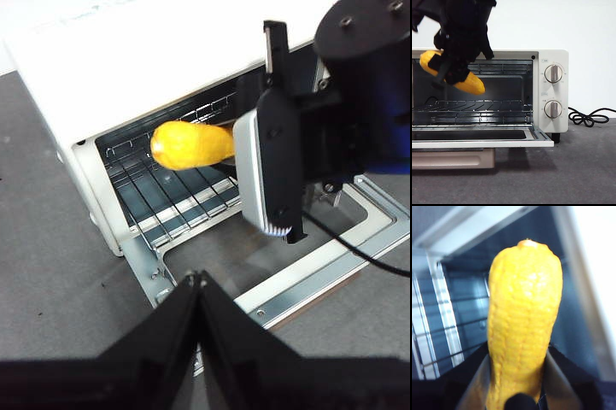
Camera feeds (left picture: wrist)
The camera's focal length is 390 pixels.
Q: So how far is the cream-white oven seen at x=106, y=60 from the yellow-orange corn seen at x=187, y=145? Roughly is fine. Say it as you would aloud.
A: five inches
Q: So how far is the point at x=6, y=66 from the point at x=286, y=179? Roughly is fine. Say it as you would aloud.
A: twenty-seven inches
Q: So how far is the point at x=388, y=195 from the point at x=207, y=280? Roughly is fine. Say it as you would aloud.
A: seventeen inches
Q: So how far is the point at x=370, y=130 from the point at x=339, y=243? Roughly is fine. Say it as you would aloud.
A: nine inches
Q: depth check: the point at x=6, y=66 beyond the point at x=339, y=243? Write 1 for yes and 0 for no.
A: 1
